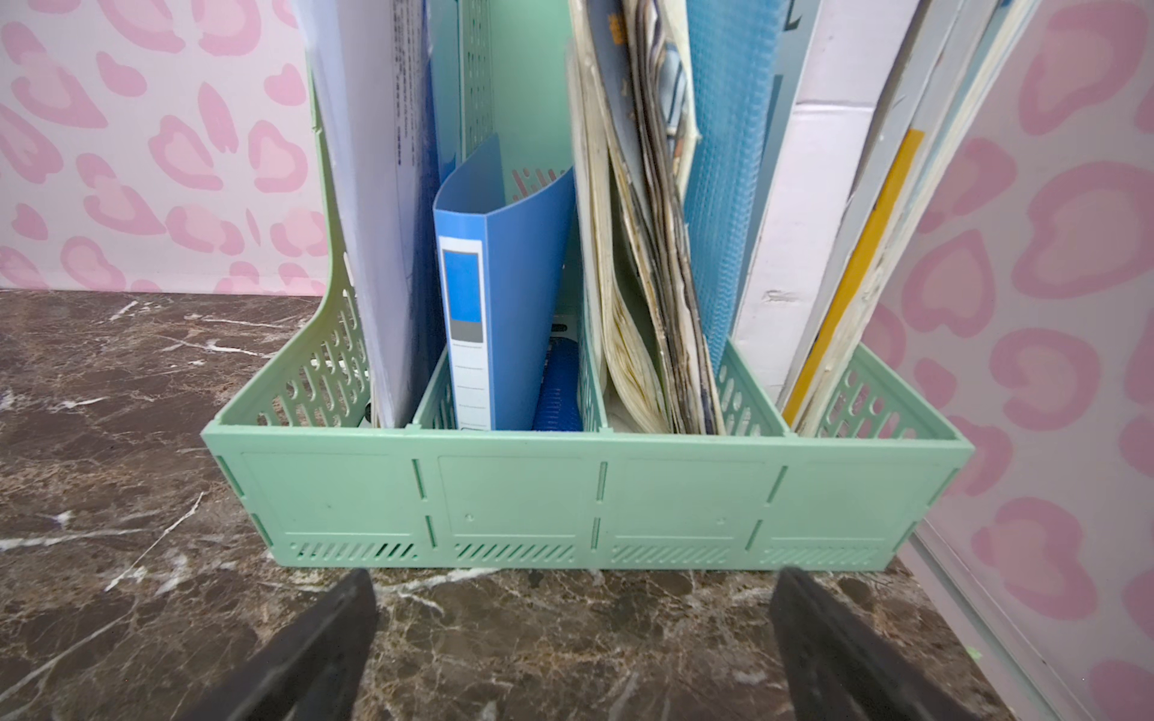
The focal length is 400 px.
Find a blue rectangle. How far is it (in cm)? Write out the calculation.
Pixel: (463, 268)
Edges: (460, 252), (465, 321)
Size in pixels = √((465 − 460)² + (321 − 252)²) = 69 px
Physical size ≈ 2.5 cm
Distance = focal length × physical size / size in pixels = 400 × 2.5 / 69 = 14.5 cm
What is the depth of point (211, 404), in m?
0.300
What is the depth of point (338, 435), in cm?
16.1
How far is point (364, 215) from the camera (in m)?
0.125
